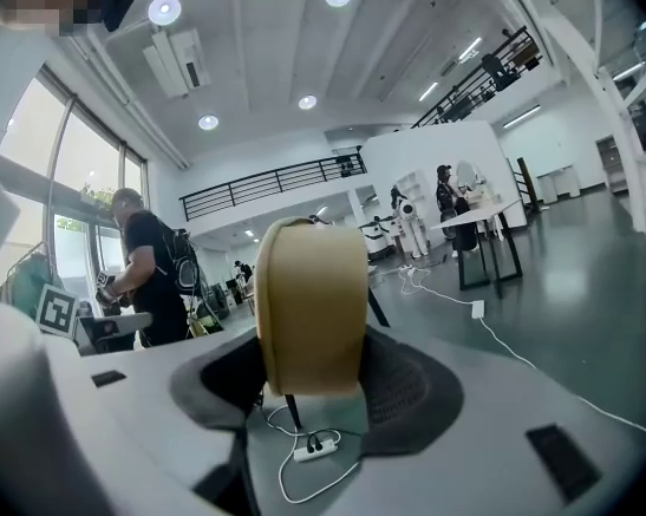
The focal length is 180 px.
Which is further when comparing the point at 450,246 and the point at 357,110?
the point at 357,110

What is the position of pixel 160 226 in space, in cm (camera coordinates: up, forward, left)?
(14.9, 72.8, 85.8)

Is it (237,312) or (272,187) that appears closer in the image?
(237,312)

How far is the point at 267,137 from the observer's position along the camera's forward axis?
4679 millimetres

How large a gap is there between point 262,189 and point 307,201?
137.7 cm

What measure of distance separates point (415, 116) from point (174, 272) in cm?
949.3

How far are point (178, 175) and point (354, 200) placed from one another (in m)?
5.547

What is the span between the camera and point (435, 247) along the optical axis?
3611 millimetres

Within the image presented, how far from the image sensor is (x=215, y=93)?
314.4cm

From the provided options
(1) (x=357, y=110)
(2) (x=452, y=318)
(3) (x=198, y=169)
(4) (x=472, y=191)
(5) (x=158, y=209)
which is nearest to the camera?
(2) (x=452, y=318)

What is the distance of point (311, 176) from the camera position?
5.153 metres

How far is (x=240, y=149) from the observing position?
4587 mm

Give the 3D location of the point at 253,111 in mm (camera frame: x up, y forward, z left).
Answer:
(4787, 4507, 2277)

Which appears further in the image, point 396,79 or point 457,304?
point 396,79

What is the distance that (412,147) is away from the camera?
11.280 feet

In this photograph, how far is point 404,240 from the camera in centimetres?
429.1

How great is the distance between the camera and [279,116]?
4.726m

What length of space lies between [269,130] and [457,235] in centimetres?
580.2

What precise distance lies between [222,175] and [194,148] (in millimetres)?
1370

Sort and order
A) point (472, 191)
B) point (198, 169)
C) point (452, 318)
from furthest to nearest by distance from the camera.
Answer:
1. point (198, 169)
2. point (472, 191)
3. point (452, 318)

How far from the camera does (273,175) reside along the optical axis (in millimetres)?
4855

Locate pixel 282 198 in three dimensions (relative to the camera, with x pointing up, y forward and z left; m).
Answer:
(1.654, 4.767, 1.128)

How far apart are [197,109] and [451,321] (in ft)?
21.863
